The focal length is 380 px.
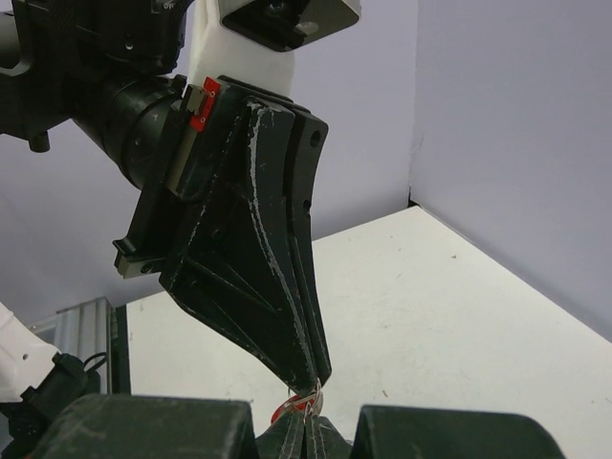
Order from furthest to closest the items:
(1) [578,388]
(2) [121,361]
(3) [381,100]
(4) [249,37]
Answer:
1. (3) [381,100]
2. (2) [121,361]
3. (1) [578,388]
4. (4) [249,37]

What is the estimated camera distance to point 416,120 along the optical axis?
833 mm

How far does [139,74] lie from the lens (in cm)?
17.3

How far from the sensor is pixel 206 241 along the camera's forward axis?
153 millimetres

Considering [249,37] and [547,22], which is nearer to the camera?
[249,37]

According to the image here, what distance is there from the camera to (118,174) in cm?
64.8

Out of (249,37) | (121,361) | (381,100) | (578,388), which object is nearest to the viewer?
(249,37)

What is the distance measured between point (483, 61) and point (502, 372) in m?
0.492

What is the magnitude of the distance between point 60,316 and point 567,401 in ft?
2.791

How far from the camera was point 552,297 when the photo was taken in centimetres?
60.8

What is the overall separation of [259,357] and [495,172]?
661 millimetres

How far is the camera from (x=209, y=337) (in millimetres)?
627

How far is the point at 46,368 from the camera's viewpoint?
0.429 m

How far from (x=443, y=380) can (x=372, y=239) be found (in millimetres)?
326

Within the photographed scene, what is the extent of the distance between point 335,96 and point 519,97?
317mm

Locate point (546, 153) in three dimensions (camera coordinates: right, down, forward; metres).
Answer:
(0.377, -0.116, 0.580)

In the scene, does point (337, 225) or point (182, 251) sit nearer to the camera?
point (182, 251)

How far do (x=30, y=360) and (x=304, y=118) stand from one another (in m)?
0.447

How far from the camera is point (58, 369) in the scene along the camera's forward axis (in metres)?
0.439

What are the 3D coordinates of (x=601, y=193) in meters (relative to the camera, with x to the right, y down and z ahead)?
(0.421, -0.049, 0.525)

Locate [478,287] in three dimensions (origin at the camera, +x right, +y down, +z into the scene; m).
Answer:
(0.298, 0.101, 0.640)

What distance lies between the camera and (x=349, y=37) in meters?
0.683

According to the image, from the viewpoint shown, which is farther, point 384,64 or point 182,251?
point 384,64
